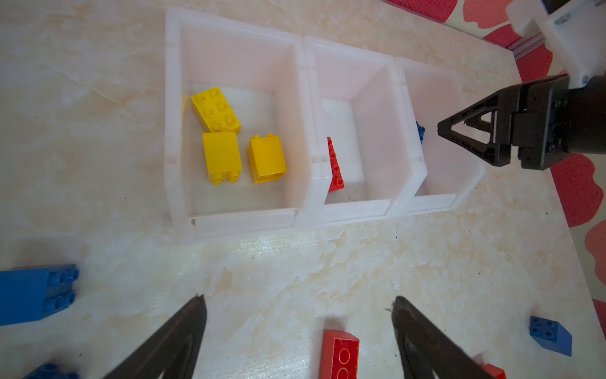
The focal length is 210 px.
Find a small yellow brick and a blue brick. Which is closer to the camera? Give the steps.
Small yellow brick: pixel (222, 153), depth: about 20.7 cm
Blue brick: pixel (548, 332), depth: about 33.9 cm
Comparison: 20.7 < 33.9
Answer: small yellow brick
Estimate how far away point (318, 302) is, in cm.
24.4
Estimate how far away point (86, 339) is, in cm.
17.1
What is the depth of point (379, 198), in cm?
27.7
